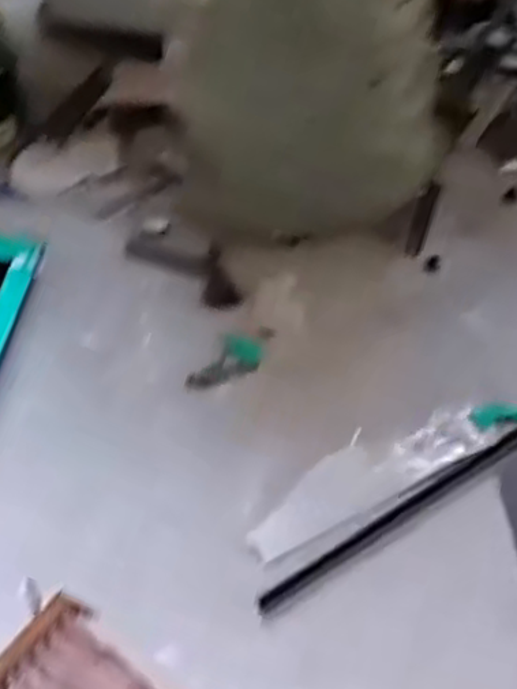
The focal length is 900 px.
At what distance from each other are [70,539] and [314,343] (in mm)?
552

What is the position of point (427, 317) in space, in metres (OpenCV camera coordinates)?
(0.327, -0.055, 1.734)

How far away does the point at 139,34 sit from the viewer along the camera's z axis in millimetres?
2080

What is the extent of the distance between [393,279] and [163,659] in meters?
0.792

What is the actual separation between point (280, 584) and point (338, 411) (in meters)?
0.344

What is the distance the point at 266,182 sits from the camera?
1432 mm

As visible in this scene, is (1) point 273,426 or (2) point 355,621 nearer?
(2) point 355,621

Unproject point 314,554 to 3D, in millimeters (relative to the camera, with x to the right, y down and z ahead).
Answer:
(90, 334, 1468)

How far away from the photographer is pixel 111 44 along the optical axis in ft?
7.174

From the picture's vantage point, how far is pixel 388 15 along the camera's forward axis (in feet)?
4.486

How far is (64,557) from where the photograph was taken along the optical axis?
1545 mm

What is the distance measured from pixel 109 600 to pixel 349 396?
1.793ft

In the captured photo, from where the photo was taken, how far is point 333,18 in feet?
4.163

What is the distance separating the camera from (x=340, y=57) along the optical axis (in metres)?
1.272

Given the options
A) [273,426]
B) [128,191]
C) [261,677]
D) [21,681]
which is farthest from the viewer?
[128,191]

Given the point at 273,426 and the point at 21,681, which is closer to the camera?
the point at 21,681

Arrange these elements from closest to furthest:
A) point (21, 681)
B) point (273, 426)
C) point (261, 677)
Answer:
point (21, 681), point (261, 677), point (273, 426)

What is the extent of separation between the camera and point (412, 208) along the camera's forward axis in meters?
1.750

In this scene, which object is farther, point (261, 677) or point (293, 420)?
point (293, 420)

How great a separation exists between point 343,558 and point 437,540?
0.512 ft

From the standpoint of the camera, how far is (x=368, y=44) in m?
1.388

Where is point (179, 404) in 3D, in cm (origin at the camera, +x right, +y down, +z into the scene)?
(-14.0, 10.5, 162.2)

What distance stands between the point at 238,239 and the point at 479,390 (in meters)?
0.570
